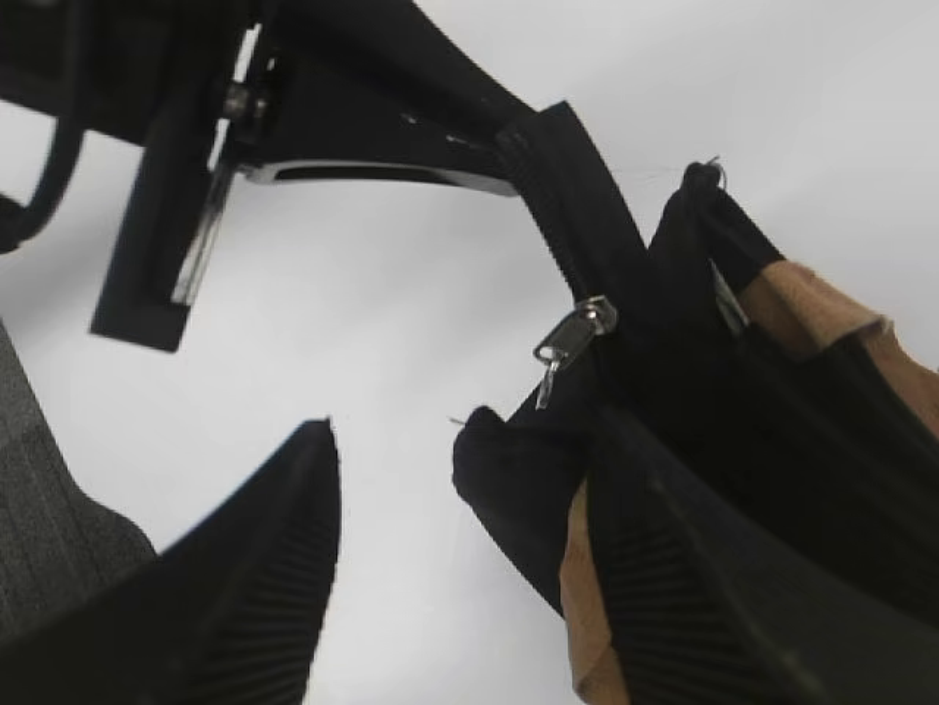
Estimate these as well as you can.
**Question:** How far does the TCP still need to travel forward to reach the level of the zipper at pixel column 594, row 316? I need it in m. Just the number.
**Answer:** 0.050

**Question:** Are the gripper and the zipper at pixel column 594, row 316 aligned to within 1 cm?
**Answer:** no

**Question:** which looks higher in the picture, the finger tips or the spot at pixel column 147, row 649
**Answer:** the finger tips

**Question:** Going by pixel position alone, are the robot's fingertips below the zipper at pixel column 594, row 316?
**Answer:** yes

